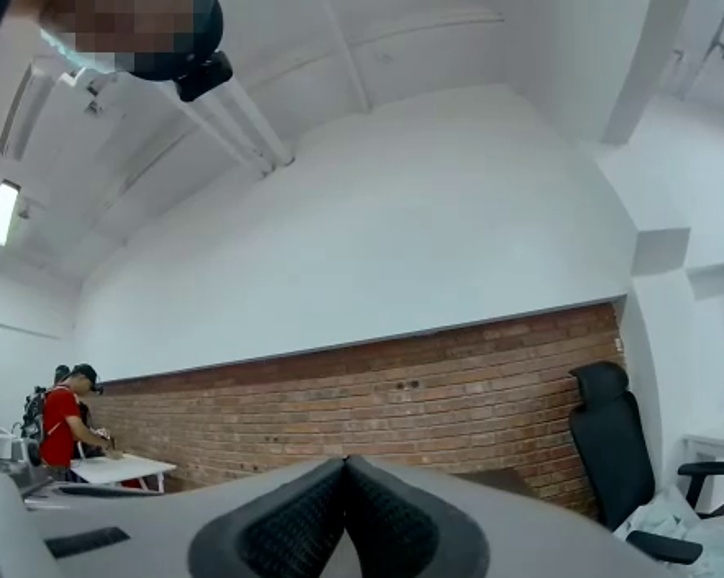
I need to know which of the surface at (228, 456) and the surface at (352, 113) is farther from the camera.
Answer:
the surface at (352, 113)
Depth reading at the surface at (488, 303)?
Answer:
Its depth is about 1.01 meters.
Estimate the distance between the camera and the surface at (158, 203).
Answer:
Roughly 2.15 meters.
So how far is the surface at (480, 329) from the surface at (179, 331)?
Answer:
I'd say 1.92 meters.
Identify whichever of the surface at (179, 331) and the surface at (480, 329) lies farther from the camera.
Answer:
The surface at (179, 331) is deeper.
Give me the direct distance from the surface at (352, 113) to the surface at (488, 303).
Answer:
roughly 1.72 meters
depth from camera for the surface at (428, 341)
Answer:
Around 1.15 meters.
